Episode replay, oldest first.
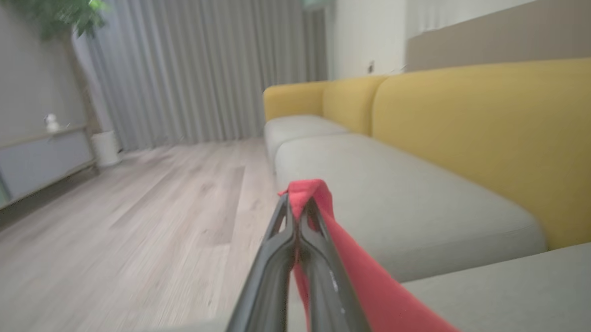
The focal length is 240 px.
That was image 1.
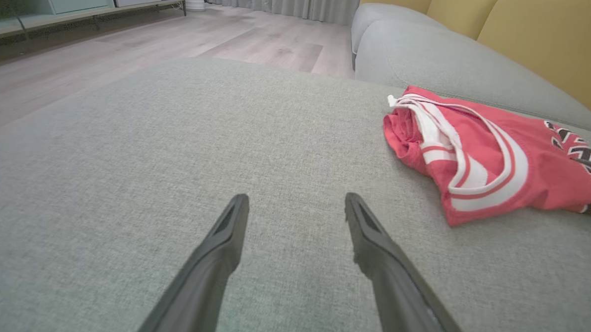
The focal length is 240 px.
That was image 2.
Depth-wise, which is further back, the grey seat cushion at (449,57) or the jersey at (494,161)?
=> the grey seat cushion
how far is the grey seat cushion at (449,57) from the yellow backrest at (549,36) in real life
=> 0.52 m
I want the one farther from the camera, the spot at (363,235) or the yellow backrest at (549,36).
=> the yellow backrest at (549,36)
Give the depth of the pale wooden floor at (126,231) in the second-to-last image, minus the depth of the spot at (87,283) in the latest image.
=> 1.17 m
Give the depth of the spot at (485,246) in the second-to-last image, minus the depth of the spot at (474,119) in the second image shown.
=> 0.27 m
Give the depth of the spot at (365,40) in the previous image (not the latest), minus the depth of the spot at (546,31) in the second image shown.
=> 1.30 m
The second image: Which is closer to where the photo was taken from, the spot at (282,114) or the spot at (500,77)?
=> the spot at (282,114)
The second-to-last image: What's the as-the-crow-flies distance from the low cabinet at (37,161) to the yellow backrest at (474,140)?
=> 2.59 m
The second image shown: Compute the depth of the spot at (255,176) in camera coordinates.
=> 0.18 m
